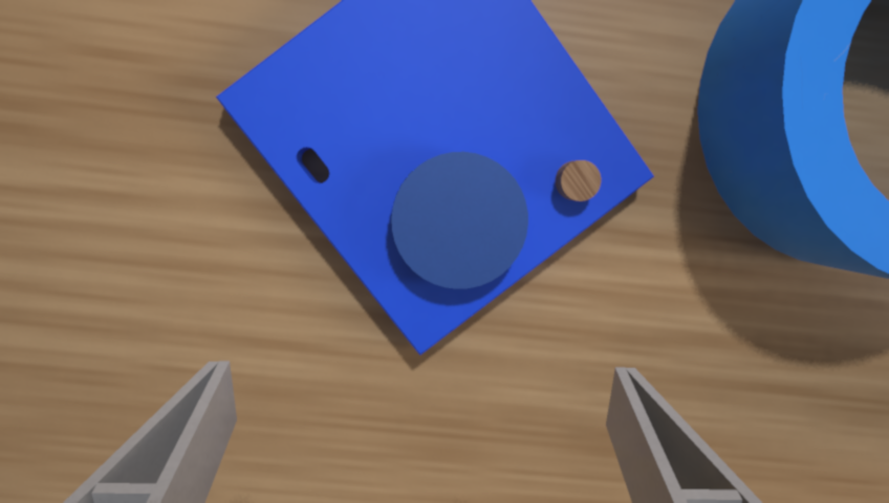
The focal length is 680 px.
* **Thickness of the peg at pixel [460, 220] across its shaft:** 0.04 metres
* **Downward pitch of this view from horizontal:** 82°
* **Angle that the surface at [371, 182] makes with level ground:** 0°
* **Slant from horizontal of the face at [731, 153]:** 90°
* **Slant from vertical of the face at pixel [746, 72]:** 0°
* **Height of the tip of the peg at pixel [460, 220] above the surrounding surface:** 0.01 metres
